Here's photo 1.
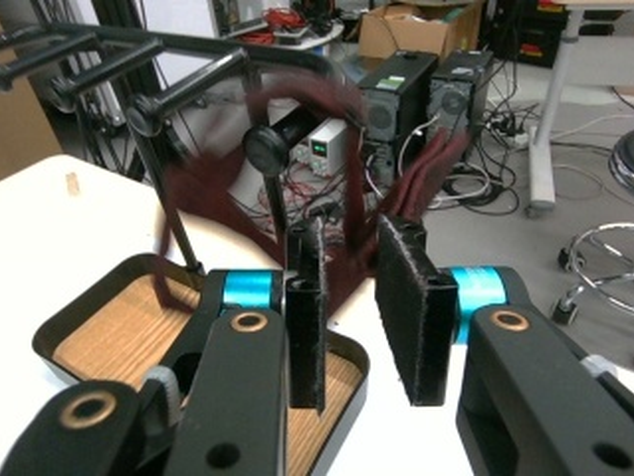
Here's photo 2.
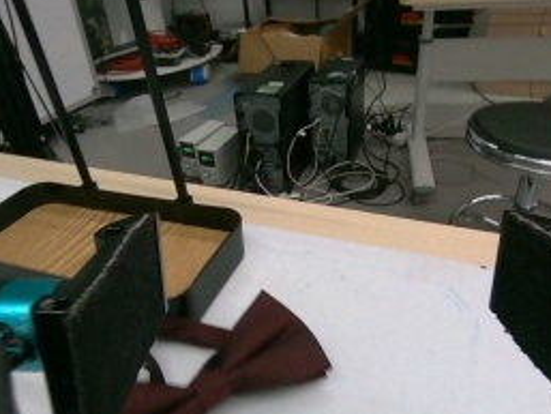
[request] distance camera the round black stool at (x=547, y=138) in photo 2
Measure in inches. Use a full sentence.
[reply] Measured from the camera, the round black stool at (x=547, y=138) in photo 2 is 36.8 in away.
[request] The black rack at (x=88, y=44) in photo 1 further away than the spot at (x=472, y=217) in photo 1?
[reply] Nope.
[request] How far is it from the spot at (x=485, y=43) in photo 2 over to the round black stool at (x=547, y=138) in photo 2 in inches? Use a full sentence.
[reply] As the crow flies, the spot at (x=485, y=43) in photo 2 to the round black stool at (x=547, y=138) in photo 2 is 31.0 in.
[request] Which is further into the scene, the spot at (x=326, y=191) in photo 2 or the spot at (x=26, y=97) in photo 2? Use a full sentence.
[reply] Between the spot at (x=26, y=97) in photo 2 and the spot at (x=326, y=191) in photo 2, the one that lies farther from the camera is the spot at (x=326, y=191) in photo 2.
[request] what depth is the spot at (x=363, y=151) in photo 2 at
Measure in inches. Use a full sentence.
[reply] The picture puts the spot at (x=363, y=151) in photo 2 at a depth of 74.7 in.
